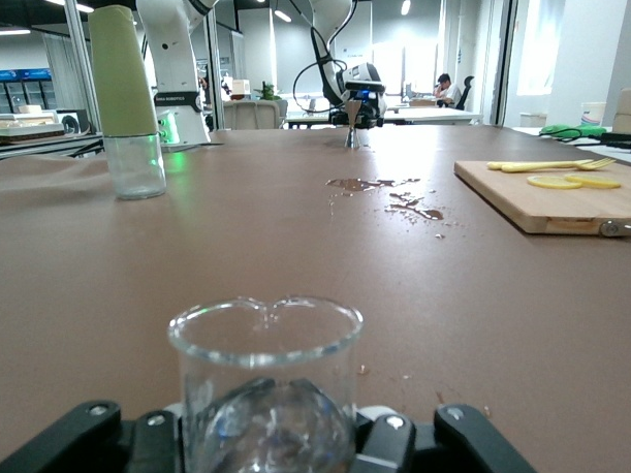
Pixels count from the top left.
Q: Find the distance between the point at (133, 147) and the camera.
[A] 93.8 inches
[B] 199.7 inches
[C] 44.0 inches
[D] 20.7 inches
A: D
Q: please estimate depth for the point at (311, 33)
[A] 44.3 inches
[B] 93.2 inches
[C] 10.0 inches
[D] 21.1 inches
A: A
Q: Find the depth of the point at (500, 250).
[A] 30.5 inches
[B] 8.3 inches
[C] 19.8 inches
[D] 12.8 inches
A: D
Q: How far is the point at (444, 329) from me, looking through this camera?
[A] 8.5 inches
[B] 4.6 inches
A: A
Q: I'd like to know which is nearer the camera: the point at (570, 405) or the point at (314, 186).
[A] the point at (570, 405)
[B] the point at (314, 186)
A: A
Q: Please compute the straight-line distance between the point at (133, 147) and the point at (500, 250).
[A] 10.4 inches
[B] 3.4 inches
[C] 6.0 inches
[D] 18.0 inches
A: D
